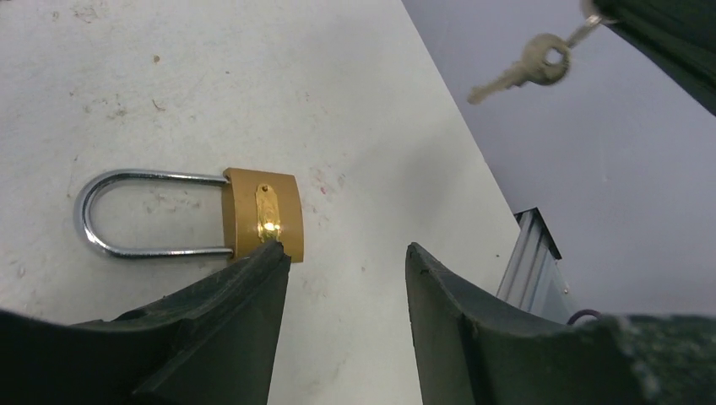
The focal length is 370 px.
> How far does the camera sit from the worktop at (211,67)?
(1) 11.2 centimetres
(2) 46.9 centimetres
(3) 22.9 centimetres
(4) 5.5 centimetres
(3)
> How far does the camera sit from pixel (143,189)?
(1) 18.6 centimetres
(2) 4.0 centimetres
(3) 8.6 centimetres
(1)
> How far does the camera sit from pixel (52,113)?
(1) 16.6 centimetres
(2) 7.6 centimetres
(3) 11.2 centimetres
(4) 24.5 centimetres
(1)
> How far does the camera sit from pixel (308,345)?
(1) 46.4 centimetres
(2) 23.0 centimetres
(2)
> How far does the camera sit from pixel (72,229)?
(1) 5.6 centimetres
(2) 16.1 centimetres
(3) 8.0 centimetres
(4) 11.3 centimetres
(2)
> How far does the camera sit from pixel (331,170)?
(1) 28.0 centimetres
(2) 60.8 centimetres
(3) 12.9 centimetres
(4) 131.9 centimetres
(1)
